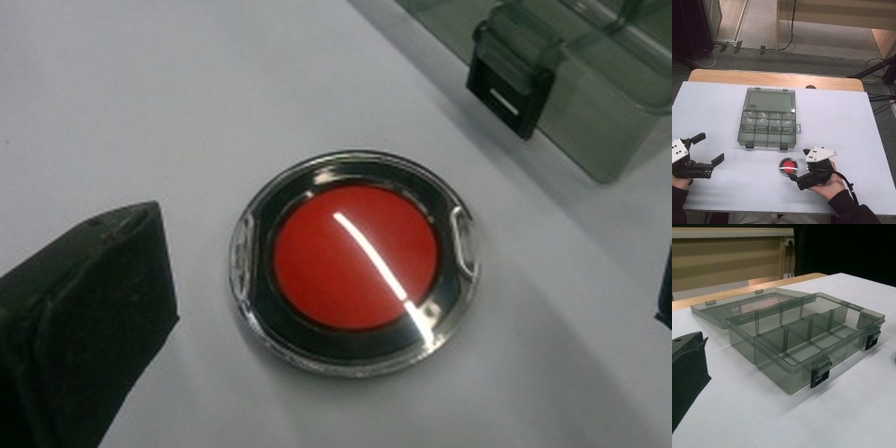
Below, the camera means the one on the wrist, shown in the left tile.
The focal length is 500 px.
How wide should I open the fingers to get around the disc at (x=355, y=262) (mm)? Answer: 62
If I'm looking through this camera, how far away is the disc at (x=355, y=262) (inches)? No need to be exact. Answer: 5
